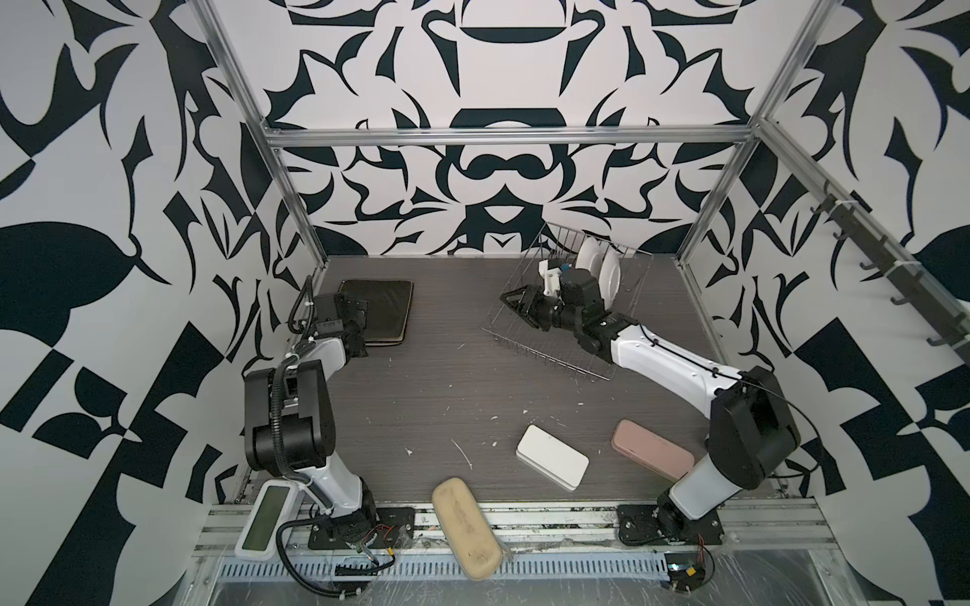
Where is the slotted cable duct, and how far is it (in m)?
(644, 563), 0.719 m
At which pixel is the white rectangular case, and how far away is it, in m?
(559, 462), 0.792 m
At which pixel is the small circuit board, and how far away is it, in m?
(686, 570), 0.713 m
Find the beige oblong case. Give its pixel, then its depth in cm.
(473, 539), 70.7 cm
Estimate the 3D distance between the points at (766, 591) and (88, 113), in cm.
134.4
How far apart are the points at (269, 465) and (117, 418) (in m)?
0.309
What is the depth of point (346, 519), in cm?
64.5
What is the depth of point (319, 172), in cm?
105.2
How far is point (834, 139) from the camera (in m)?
0.751
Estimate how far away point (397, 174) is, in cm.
105.8
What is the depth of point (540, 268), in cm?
81.5
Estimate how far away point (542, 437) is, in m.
0.825
